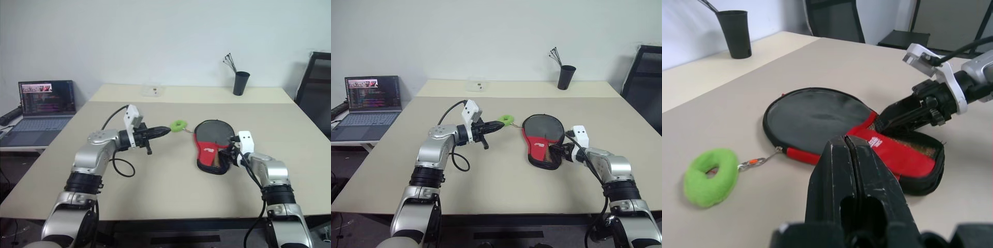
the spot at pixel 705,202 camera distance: 0.217m
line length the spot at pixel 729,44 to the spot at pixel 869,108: 0.516m
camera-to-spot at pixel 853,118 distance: 0.350m
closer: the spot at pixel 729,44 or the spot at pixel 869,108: the spot at pixel 869,108
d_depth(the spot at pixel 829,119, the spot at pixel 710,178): 0.098m
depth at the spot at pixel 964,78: 0.267m
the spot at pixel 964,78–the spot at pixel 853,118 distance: 0.168m
